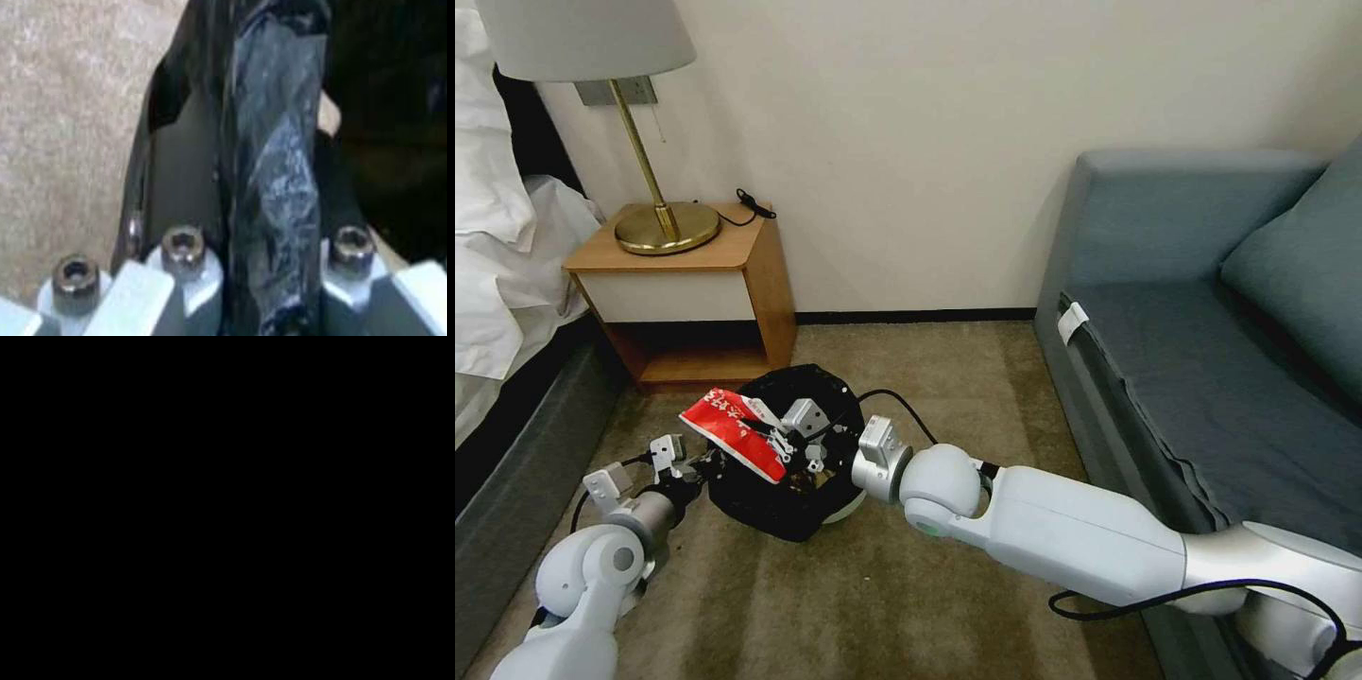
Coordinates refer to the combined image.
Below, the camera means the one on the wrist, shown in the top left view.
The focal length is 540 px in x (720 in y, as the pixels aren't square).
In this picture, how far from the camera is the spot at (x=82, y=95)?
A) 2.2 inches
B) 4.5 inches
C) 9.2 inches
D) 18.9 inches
D)
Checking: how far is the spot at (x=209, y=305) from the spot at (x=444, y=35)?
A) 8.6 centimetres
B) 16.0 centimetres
B)
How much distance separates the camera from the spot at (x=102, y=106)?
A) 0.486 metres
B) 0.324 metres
A)
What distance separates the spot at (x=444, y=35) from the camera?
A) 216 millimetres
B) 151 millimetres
A)
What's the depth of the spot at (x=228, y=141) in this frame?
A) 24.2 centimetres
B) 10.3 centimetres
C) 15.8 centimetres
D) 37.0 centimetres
B)
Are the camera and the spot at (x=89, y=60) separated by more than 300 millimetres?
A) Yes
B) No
A)
